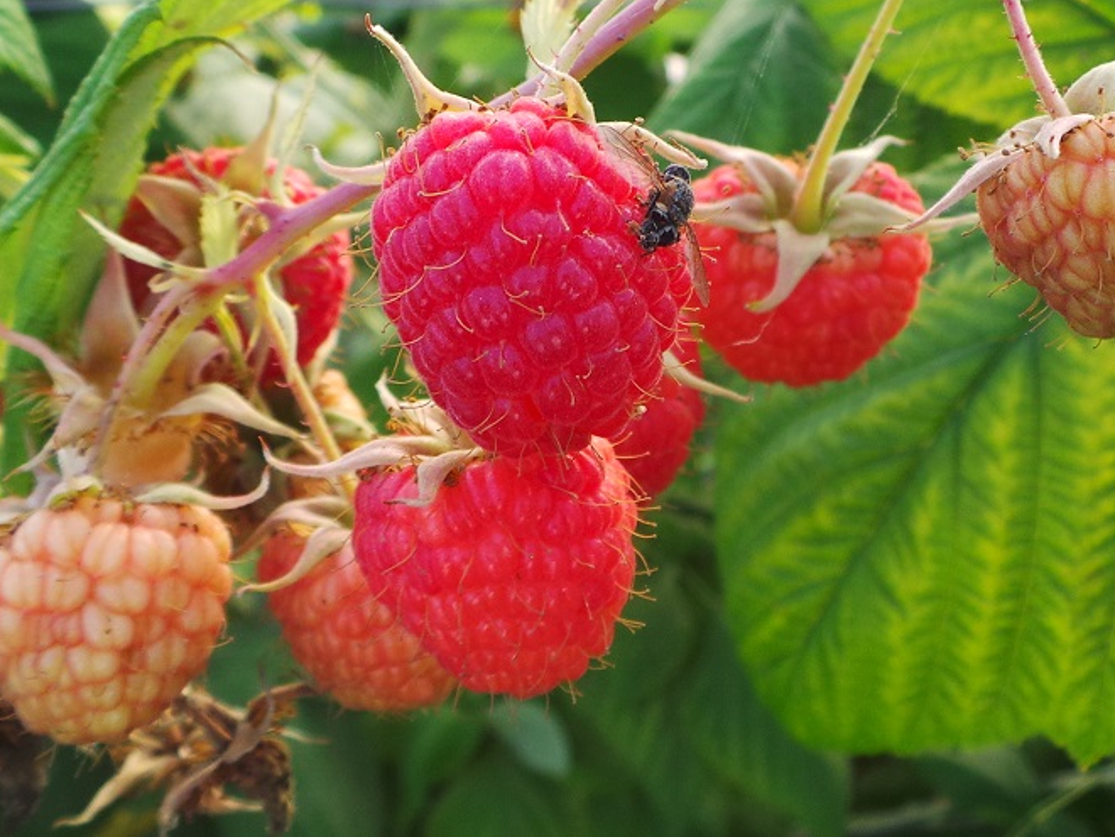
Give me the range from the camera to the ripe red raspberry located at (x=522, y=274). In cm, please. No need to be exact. 14cm
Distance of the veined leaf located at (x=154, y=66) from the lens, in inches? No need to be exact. 7in
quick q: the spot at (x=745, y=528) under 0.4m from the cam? yes
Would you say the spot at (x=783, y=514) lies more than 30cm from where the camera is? no
